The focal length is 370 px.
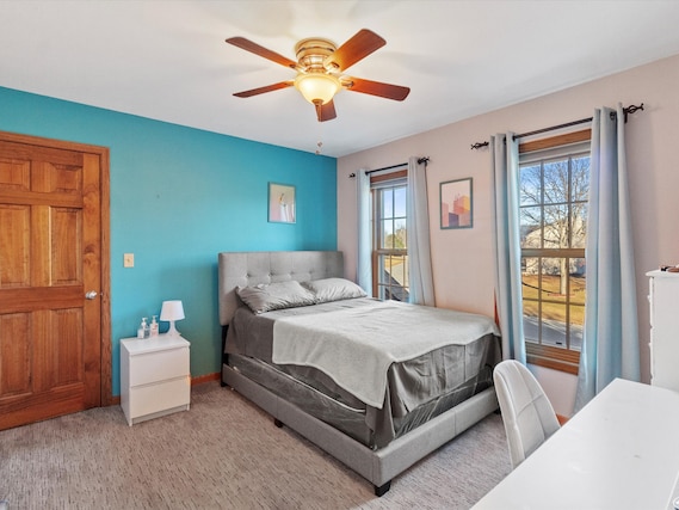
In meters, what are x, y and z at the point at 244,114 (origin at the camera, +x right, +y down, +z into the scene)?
(-0.82, -1.22, 3.22)

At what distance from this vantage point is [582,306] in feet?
8.75

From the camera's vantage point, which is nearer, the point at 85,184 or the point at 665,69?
the point at 665,69

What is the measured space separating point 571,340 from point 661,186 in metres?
1.21

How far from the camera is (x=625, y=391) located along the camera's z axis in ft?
5.16

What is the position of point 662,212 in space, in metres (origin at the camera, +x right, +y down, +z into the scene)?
(2.00, -0.27, 2.20)

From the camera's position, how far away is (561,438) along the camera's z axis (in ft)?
3.98

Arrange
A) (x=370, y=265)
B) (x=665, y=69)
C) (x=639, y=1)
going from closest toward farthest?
1. (x=639, y=1)
2. (x=665, y=69)
3. (x=370, y=265)

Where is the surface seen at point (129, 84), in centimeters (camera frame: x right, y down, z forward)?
(-148, -120, 266)

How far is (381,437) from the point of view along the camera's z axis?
1.99 meters

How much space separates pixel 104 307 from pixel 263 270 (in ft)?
4.58

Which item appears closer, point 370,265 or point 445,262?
point 445,262

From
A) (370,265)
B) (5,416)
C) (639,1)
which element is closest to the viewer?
(639,1)

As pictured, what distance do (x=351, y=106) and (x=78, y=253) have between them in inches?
99.0

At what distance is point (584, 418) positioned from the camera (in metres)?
1.35

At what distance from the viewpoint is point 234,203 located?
387 centimetres

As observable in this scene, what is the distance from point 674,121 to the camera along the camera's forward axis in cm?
215

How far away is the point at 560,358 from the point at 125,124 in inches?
158

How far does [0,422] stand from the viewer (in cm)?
274

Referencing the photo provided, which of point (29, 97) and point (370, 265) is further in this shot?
point (370, 265)

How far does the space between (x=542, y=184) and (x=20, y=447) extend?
4.17 meters

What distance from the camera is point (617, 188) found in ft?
7.63

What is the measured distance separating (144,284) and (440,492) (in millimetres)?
2838
